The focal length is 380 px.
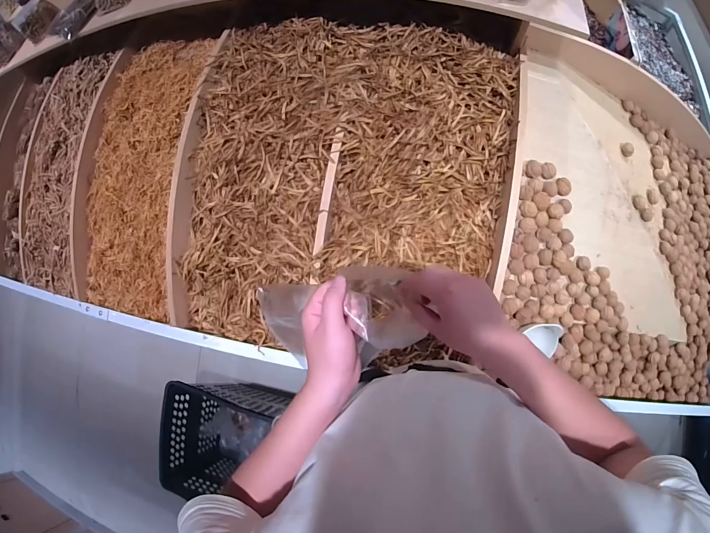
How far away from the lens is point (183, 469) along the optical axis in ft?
3.44

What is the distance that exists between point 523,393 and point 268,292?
1.325 feet

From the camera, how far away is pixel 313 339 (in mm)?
411

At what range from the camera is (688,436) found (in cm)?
119.9

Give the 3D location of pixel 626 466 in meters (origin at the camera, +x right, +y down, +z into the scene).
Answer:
(0.283, 0.208, 0.280)

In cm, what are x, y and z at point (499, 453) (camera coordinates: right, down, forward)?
(12.3, 16.1, 28.0)

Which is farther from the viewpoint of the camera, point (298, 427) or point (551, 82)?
point (551, 82)

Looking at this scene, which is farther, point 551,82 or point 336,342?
point 551,82

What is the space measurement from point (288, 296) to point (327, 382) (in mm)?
231

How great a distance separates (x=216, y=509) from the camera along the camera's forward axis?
31.8cm

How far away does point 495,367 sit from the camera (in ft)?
1.30

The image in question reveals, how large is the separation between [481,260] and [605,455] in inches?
15.00

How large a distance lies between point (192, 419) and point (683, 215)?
5.218ft

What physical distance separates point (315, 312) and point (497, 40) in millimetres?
594

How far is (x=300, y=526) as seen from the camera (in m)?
0.23

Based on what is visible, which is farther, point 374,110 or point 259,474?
point 374,110

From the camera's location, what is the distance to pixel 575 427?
1.144 feet

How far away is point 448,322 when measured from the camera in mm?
411

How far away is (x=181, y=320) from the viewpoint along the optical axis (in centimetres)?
71.2

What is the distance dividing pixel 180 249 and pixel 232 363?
91.6 cm

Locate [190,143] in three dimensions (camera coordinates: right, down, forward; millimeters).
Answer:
(-321, -241, 654)
